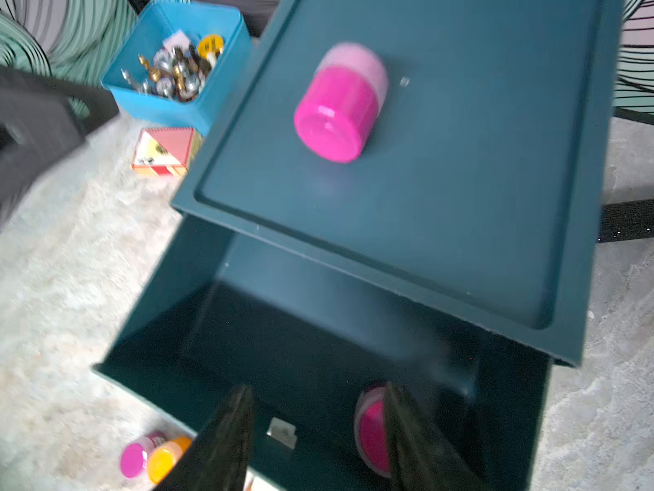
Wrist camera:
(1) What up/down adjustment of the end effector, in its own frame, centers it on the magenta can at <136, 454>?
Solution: Move the gripper 22.5 cm down.
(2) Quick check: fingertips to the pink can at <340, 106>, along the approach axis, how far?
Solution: The pink can at <340, 106>: 6.7 cm.
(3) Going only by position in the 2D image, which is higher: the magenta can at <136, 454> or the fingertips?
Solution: The fingertips are higher in the 2D image.
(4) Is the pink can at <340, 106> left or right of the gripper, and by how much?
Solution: It comes to 1.1 cm right.
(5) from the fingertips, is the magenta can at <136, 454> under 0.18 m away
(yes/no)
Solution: No
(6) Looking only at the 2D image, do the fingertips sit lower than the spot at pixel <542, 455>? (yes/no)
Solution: No.
